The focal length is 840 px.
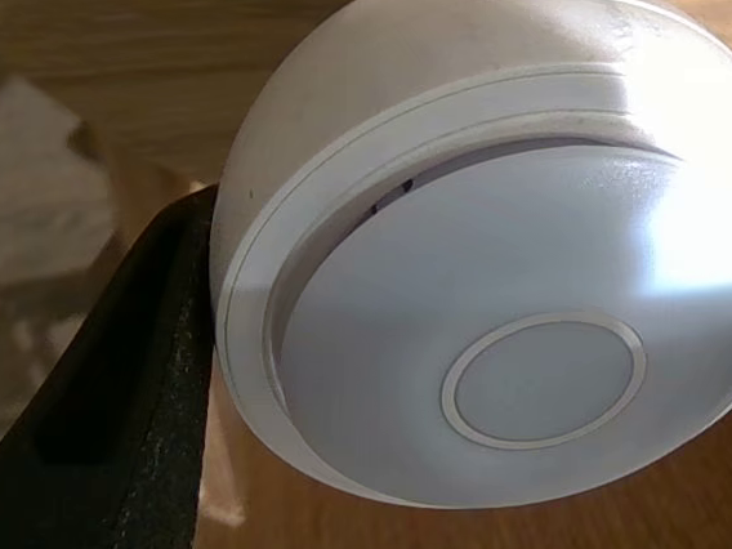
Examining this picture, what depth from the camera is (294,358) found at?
0.101 m

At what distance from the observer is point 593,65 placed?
8.7cm

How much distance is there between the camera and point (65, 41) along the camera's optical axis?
0.170 m

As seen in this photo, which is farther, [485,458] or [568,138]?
[485,458]

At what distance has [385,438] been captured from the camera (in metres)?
0.110

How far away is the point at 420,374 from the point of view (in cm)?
10.2

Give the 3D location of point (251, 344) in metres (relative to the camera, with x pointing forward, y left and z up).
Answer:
(0.103, 0.013, -0.008)

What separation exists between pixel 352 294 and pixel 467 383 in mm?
20

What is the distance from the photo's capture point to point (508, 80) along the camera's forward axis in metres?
0.085

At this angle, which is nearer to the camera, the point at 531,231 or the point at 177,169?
the point at 531,231

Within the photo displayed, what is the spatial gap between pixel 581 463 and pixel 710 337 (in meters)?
0.027

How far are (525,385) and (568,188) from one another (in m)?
0.029

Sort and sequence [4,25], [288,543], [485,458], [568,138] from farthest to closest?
[288,543]
[4,25]
[485,458]
[568,138]

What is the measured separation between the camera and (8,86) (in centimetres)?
17.4

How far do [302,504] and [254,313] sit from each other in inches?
9.67

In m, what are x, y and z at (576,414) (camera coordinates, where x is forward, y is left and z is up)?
(0.110, -0.028, -0.018)

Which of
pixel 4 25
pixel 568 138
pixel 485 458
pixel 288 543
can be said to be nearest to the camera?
pixel 568 138

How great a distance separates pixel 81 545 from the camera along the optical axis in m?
0.072

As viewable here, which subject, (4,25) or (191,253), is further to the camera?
(4,25)

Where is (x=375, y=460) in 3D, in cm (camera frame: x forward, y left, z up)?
(11.3, -0.1, -2.5)

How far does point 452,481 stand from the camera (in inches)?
4.58

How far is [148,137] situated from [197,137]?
10 mm
